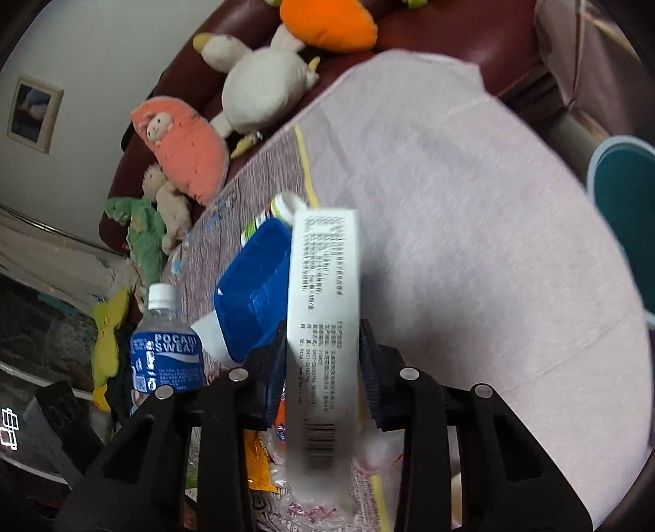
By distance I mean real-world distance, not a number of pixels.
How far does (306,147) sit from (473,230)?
292 mm

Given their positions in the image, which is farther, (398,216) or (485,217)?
(398,216)

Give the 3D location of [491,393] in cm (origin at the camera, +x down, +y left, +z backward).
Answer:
(4.2, -5.5, -6.1)

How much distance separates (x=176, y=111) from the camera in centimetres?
67.6

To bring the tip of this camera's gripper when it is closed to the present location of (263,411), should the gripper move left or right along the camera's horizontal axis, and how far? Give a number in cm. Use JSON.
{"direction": "left", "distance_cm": 1.9}

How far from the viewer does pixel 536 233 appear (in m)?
0.143

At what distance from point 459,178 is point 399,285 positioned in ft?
0.376

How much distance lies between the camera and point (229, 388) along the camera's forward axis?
0.069 meters

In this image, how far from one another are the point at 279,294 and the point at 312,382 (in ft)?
0.706

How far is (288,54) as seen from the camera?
0.485 metres

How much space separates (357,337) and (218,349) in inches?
9.80

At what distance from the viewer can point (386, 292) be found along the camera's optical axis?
219mm

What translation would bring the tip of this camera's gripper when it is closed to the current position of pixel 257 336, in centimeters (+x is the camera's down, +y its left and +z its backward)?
(5.4, 8.5, -16.9)

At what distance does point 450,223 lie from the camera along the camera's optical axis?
19.5 cm

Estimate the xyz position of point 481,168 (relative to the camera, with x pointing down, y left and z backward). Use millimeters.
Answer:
(-87, -143, -184)

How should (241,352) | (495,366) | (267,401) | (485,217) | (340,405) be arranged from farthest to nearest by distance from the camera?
(241,352) > (485,217) > (495,366) > (340,405) > (267,401)

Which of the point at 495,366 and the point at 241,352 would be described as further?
the point at 241,352

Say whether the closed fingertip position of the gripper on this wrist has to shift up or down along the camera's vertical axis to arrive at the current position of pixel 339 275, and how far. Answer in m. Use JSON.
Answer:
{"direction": "up", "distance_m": 0.031}

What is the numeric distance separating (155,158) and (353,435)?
1.180 meters

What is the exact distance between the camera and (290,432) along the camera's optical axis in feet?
0.314

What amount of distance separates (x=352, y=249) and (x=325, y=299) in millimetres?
28

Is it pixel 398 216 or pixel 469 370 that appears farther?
pixel 398 216

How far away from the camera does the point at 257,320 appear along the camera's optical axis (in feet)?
1.053

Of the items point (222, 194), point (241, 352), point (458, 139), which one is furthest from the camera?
point (222, 194)

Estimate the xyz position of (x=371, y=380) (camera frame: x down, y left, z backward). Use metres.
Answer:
(0.042, -0.017, -0.082)

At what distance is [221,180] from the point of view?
0.754 metres

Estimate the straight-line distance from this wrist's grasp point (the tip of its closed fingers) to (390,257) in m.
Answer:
0.121
